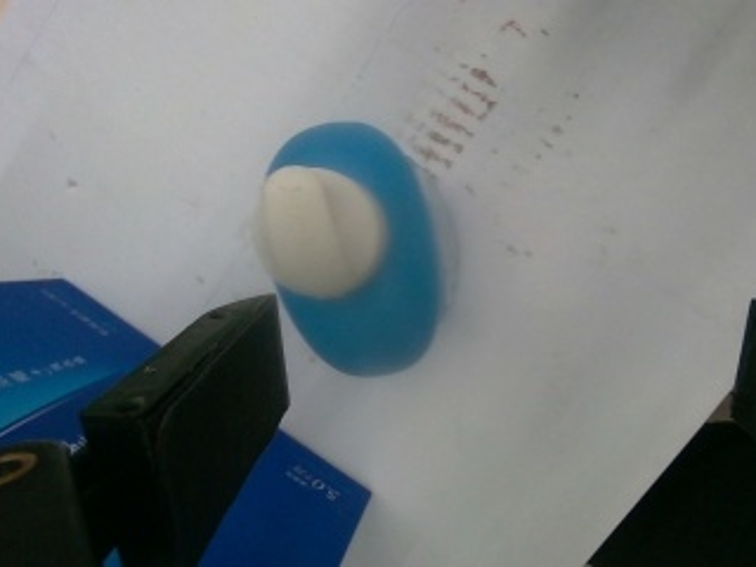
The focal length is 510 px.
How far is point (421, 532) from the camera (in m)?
0.333
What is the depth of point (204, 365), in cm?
7.4
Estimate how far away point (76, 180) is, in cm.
32.4
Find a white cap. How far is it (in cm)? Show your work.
Position in the image: (322, 225)
Endpoints: (259, 221), (384, 246)
Size in the image = √((384 − 259)² + (246 − 221)²) = 127 px
True size ≈ 3.1 cm
Depth = focal length × true size / size in the image = 510 × 3.1 / 127 = 12.4 cm
